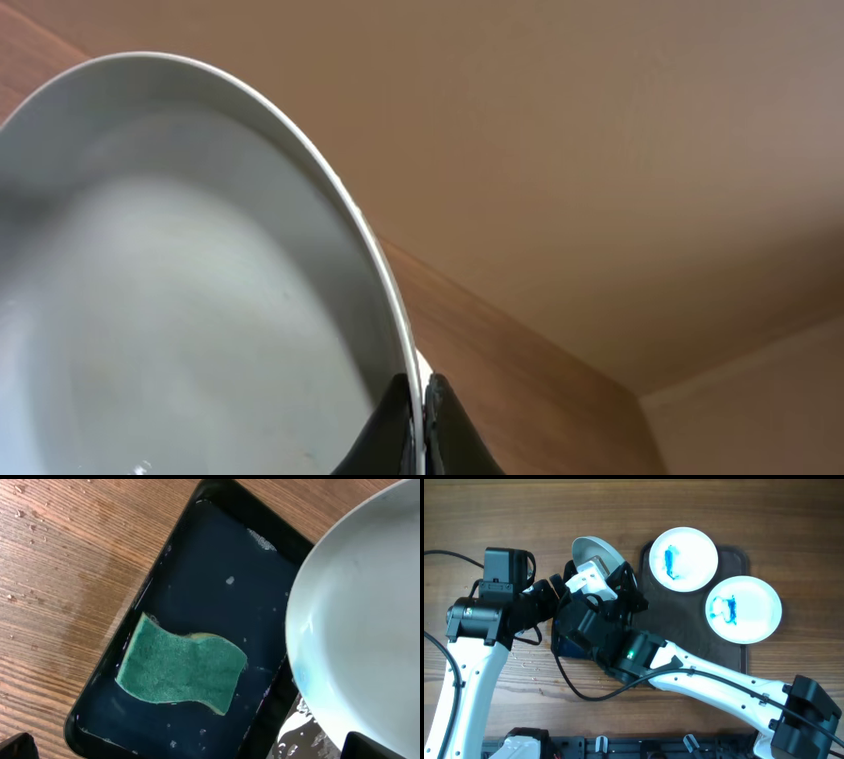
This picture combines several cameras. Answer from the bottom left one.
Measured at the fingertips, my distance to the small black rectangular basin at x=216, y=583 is 24 cm.
